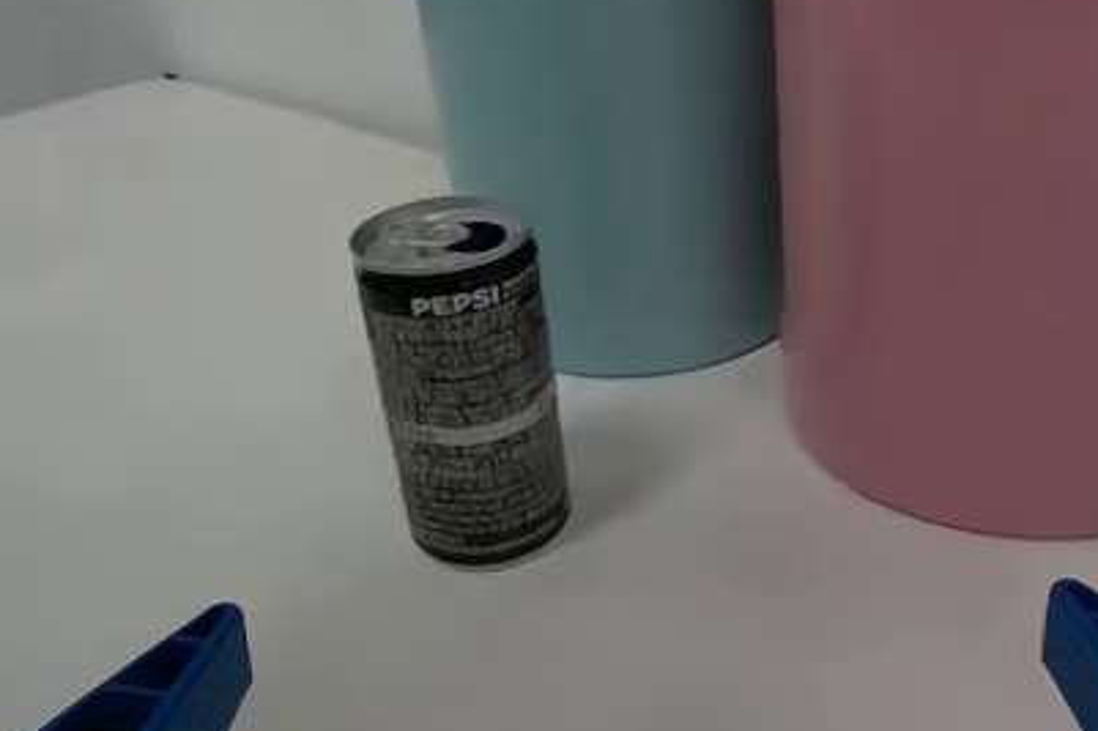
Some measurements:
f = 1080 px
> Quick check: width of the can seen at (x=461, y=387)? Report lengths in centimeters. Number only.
5.0
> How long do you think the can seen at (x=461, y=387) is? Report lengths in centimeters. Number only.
11.3
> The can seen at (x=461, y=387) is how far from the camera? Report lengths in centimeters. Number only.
29.9
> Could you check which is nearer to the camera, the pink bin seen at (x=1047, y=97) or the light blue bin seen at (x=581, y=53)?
pink bin
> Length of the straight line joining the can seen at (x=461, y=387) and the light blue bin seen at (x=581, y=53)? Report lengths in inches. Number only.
5.2
